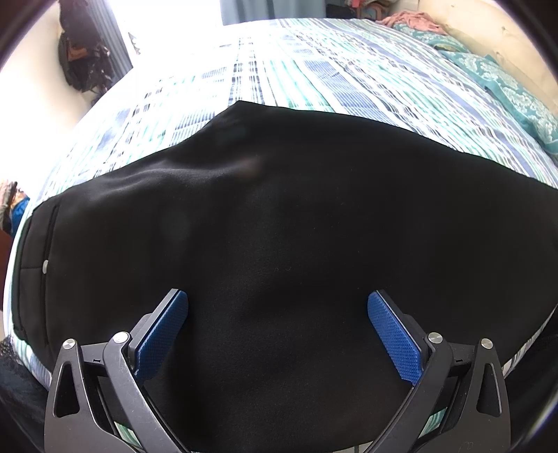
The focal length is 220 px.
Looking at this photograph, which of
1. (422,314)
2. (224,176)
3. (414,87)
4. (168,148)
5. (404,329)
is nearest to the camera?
(404,329)

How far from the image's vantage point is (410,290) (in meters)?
0.10

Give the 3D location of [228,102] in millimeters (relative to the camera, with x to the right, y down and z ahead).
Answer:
(-62, -168, 241)

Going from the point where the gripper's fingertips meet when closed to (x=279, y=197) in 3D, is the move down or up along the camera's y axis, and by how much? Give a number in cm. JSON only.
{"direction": "up", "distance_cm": 5.5}

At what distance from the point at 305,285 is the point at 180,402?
9.2 cm

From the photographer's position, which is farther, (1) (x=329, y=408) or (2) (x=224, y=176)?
(2) (x=224, y=176)

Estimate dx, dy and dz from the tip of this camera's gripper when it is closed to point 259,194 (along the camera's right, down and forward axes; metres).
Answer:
(-0.010, -0.057, 0.002)

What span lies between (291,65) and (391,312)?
16.69 inches

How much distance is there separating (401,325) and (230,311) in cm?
8.0

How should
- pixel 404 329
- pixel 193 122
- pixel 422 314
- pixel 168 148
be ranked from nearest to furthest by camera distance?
pixel 404 329 < pixel 422 314 < pixel 168 148 < pixel 193 122

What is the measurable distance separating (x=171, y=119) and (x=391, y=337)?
0.33 metres

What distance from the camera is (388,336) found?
7.7 centimetres

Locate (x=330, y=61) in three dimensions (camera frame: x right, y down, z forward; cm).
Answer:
(11.0, -35.0, 33.3)

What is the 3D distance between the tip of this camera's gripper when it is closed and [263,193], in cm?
5.9

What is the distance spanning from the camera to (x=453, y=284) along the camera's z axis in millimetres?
97

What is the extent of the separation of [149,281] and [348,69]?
1.462ft

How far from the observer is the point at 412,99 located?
9.69 inches

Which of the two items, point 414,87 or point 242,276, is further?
point 414,87

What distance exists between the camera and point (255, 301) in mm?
103

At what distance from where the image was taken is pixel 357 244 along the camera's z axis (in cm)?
11.5

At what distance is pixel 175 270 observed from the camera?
11.2 cm

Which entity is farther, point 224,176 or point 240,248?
point 224,176

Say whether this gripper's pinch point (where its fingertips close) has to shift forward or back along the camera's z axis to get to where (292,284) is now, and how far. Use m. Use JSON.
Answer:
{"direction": "back", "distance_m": 0.025}

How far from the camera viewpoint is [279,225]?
12.2 centimetres

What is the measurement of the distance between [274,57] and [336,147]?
0.38 metres

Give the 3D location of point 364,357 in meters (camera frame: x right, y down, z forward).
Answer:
(0.043, 0.061, 0.085)

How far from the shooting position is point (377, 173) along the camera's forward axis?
0.14 meters
